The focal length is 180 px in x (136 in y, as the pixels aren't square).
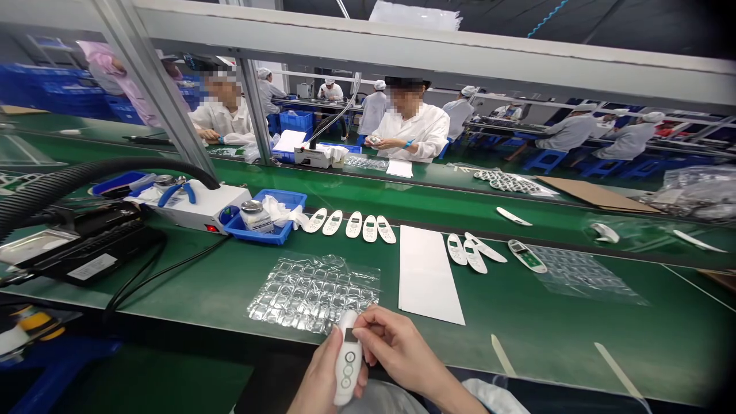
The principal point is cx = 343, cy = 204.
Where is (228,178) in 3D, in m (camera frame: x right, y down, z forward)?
(-0.888, -0.265, 1.384)

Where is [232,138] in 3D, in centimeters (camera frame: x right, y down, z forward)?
(-61.5, -48.3, 99.0)

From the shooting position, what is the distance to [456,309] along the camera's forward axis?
0.350m

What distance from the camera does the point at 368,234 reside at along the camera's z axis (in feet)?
1.629

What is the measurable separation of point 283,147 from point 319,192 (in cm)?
38.4

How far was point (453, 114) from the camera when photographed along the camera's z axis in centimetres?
267.4

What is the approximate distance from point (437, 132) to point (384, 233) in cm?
85.2

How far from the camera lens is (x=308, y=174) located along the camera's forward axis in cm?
88.3

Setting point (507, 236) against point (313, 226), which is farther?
point (507, 236)

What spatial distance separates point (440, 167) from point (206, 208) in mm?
1199

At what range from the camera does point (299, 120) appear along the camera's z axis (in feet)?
9.335

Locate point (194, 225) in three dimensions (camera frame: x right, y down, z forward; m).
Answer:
(-0.359, 0.067, 0.432)

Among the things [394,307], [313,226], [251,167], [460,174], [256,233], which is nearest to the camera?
[394,307]

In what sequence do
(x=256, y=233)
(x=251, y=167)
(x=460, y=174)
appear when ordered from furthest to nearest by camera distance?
(x=460, y=174) → (x=251, y=167) → (x=256, y=233)

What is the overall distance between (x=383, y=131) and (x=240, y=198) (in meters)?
1.039

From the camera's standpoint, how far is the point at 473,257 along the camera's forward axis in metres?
0.467

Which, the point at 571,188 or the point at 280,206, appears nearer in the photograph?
the point at 280,206

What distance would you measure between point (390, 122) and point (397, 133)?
120mm

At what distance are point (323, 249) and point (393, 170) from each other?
678 millimetres

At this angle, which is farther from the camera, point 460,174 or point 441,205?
point 460,174

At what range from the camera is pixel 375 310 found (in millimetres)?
252

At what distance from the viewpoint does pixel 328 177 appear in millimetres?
910

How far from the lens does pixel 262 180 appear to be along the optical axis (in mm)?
1388
